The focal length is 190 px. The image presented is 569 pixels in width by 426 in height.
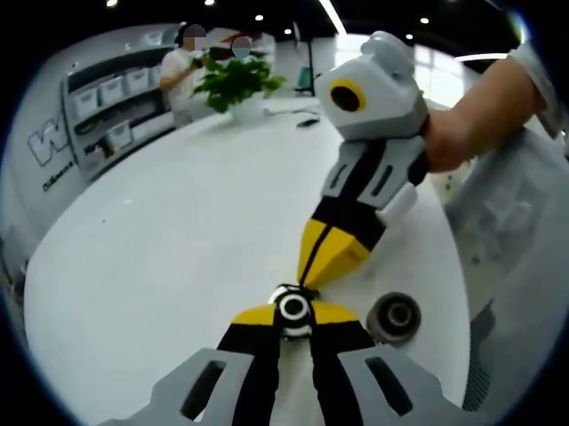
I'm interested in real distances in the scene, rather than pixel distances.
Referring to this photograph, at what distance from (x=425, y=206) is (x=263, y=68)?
71.3 centimetres

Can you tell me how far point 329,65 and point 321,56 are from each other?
352mm

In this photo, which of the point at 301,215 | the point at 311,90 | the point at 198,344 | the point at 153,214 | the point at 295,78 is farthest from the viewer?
the point at 295,78

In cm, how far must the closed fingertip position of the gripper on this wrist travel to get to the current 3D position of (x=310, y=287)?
1.6

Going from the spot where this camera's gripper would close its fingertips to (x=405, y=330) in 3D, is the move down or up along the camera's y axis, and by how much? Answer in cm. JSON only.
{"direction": "down", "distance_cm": 1.9}

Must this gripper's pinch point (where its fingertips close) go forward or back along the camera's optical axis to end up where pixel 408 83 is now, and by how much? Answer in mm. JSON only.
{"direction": "back", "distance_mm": 30}

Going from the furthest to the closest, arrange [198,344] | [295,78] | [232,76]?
[295,78], [232,76], [198,344]

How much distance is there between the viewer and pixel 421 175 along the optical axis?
0.104 meters

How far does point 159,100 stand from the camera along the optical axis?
1805mm

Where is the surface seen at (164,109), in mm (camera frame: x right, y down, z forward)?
(-1821, -1558, 1935)

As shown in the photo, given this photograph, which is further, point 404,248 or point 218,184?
point 218,184

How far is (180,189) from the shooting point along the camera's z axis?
30.3 centimetres

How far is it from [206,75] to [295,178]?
650 millimetres

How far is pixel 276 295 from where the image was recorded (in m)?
0.131

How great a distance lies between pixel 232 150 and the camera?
42.8 cm

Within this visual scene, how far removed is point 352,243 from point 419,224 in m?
0.155

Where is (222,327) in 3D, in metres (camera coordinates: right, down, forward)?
(-0.054, 0.087, 0.126)

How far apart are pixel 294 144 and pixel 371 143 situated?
0.314 meters

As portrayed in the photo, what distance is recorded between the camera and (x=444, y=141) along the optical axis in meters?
0.106

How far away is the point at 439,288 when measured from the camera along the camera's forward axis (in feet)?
0.428

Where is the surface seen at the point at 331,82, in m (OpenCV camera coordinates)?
(0.028, -0.094, 0.105)

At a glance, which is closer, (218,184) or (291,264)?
(291,264)

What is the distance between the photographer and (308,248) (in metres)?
0.132

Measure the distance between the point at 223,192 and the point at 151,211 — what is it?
0.447 feet

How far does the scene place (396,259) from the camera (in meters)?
0.164

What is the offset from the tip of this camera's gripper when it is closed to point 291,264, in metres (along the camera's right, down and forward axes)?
(-0.003, -0.015, 0.056)

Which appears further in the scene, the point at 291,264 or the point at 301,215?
the point at 301,215
